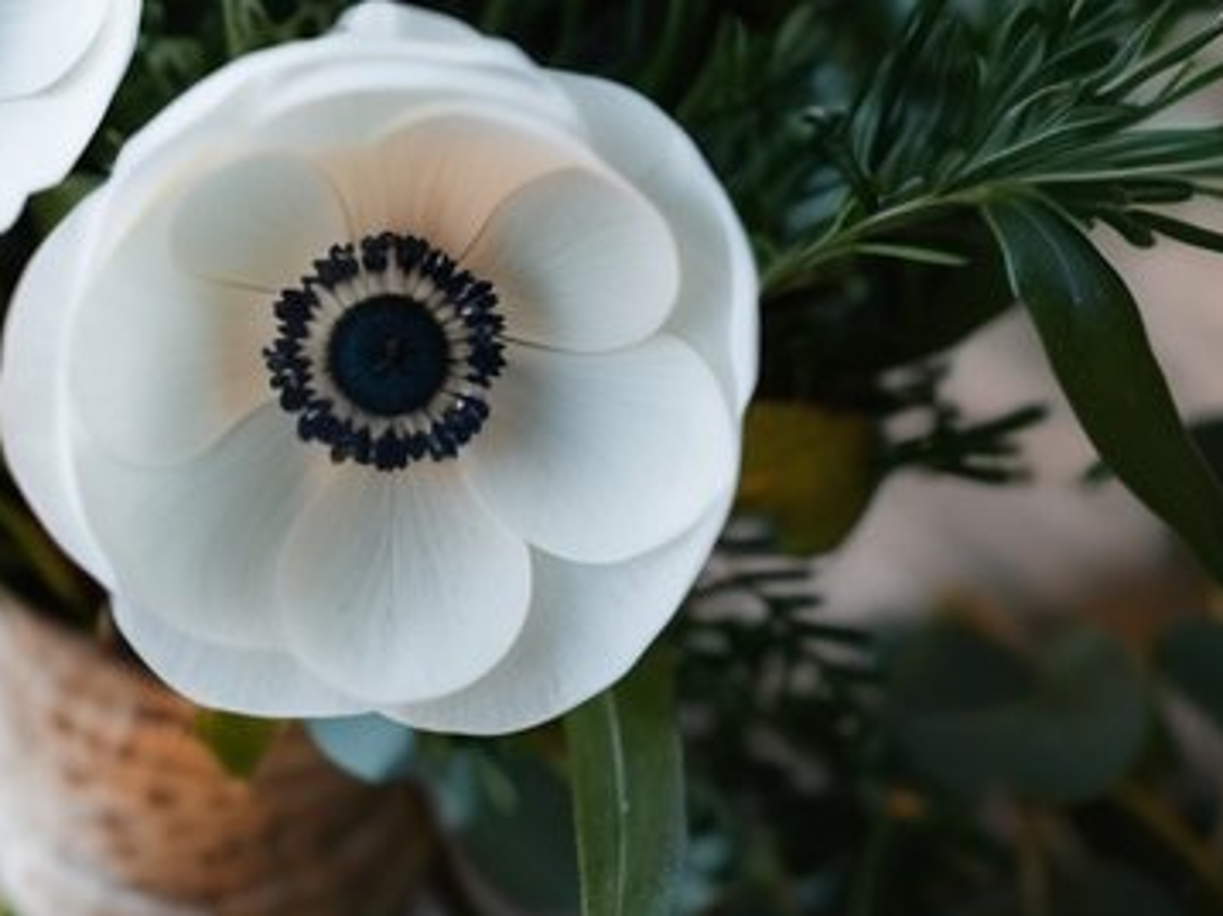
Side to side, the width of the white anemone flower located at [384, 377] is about 8.0 cm.
